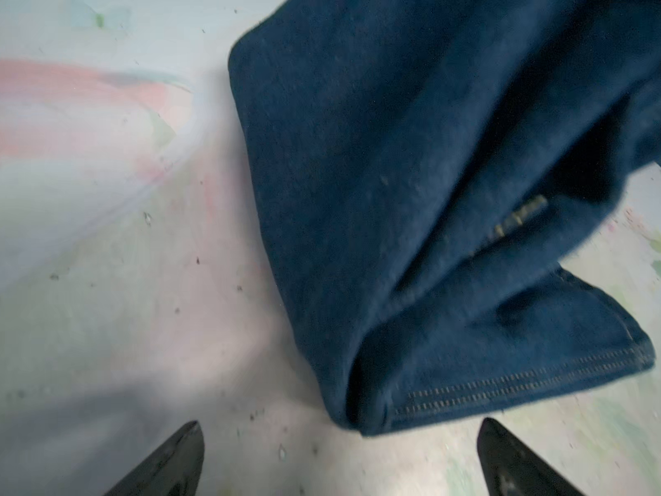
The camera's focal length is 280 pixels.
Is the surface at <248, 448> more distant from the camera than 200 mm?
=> no
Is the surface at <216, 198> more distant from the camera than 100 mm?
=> yes
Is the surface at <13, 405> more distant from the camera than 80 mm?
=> yes
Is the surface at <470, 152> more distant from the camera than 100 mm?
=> no
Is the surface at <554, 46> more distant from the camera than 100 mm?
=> no
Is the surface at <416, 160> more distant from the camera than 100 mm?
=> no
